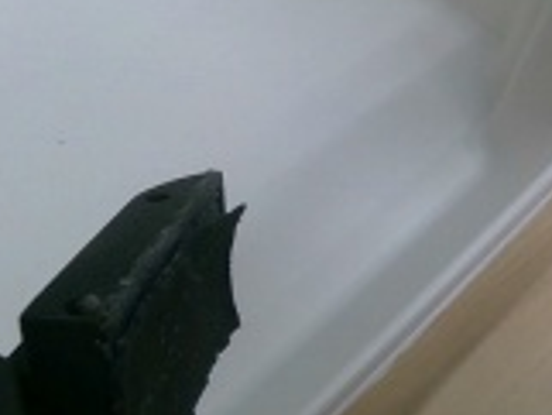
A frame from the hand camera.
At what distance from the camera does the surface at 94,265 appear?
Answer: 8.0 cm
What's the z-distance of the surface at 536,200 from the camera?
Answer: 16.5 cm
What's the distance from my viewpoint to the surface at 293,289?
Answer: 18.8 cm
depth from camera for the surface at 348,77
Answer: 21.7 cm
how far is the surface at 495,224 from the surface at 348,77 in real life
Answer: 7.5 cm
What distance is the surface at 505,354 from the camera at?
Answer: 17.5 cm
Work out how far the surface at 495,224 is from the camera's viewpoint.
Answer: 16.1 cm
What's the distance to the surface at 87,169 from the camera position?
Answer: 20.9 cm
